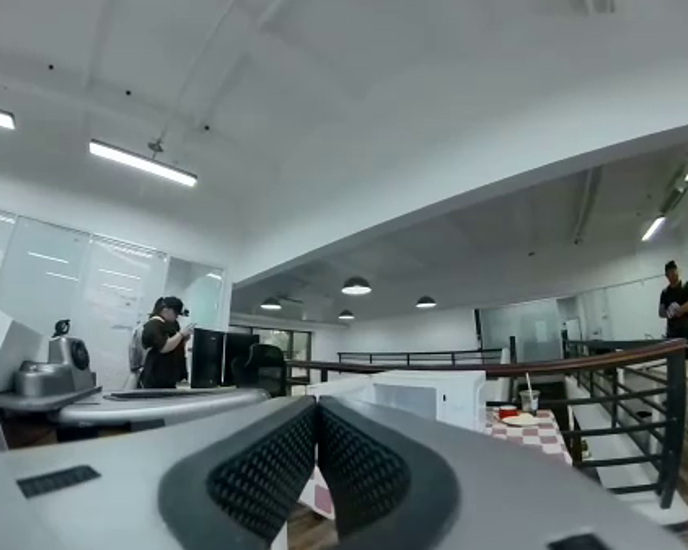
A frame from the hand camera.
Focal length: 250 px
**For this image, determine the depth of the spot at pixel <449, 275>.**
Roughly 6.45 m

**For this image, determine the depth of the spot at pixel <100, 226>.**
Roughly 2.38 m

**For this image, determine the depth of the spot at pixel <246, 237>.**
Roughly 3.83 m

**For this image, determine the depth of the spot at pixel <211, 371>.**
Roughly 1.71 m

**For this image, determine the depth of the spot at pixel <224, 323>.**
Roughly 3.52 m

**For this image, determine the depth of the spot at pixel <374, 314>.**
Roughly 7.52 m

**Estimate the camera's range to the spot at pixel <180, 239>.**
Roughly 3.22 m

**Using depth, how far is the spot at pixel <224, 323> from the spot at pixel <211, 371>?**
Roughly 1.98 m

